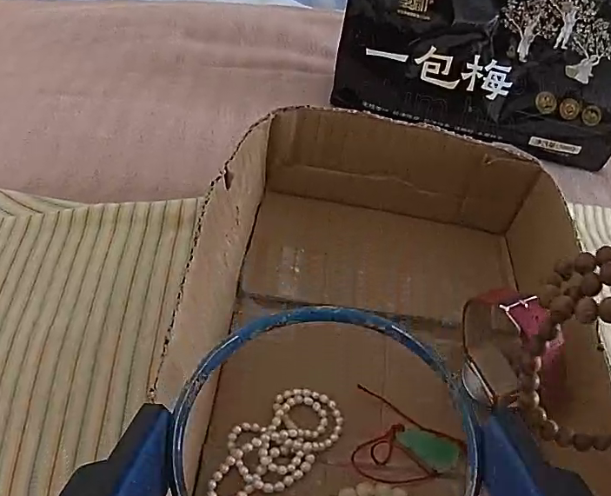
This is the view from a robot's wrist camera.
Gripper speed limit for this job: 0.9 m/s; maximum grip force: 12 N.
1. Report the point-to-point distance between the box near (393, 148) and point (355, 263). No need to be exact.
Approx. 7 centimeters
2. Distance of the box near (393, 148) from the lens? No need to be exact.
Approx. 30 centimeters
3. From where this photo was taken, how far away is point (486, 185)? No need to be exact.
Approx. 30 centimeters
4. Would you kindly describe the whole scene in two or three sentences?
An open cardboard box sits on striped and pink fabric, with a black package bearing white Chinese characters behind it. Inside are a string of pearl-like beads, a green piece on a dark red cord and an object with a red band, while brown beads hang at the right side. Blue and black gripper parts and a blue ring are in the foreground.
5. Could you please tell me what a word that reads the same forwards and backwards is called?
A word that reads the same forwards and backwards is called a palindrome.
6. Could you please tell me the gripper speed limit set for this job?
The gripper speed limit for this job is 0.9 m/s.
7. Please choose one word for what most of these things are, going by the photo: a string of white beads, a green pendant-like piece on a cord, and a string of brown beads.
Jewellery
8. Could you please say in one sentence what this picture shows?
It shows a gripper with a blue ring reaching over an open cardboard box that holds jewellery and beads.
